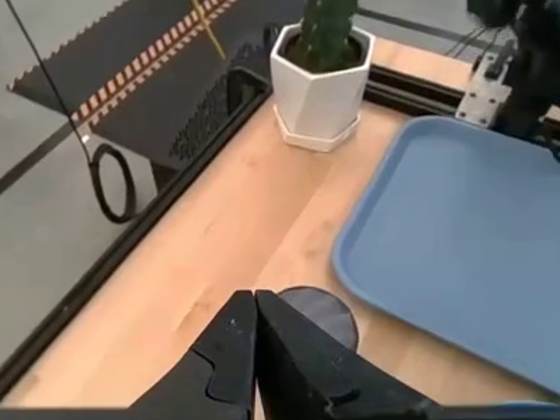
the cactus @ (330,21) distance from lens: 582 millimeters
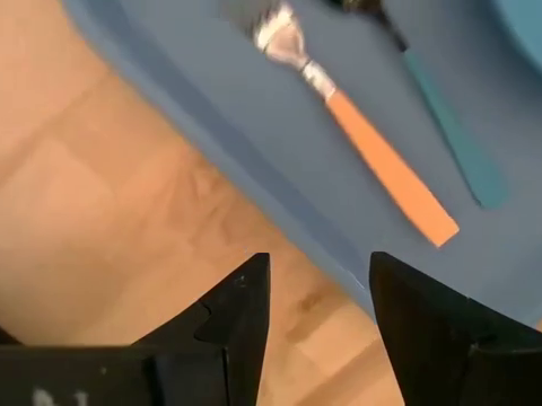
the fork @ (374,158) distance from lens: 206 millimeters
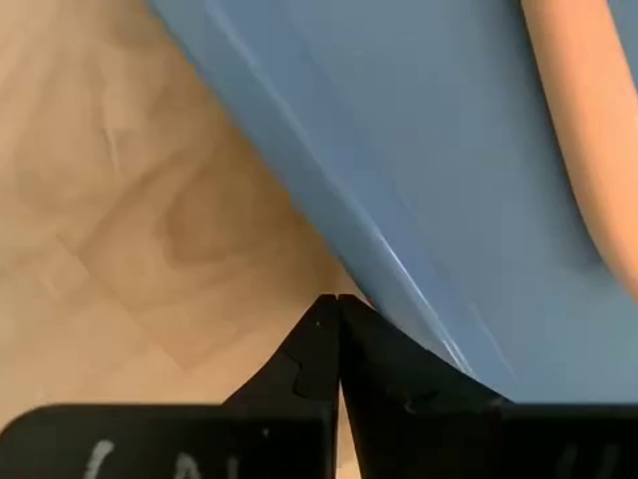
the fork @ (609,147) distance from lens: 102 millimeters
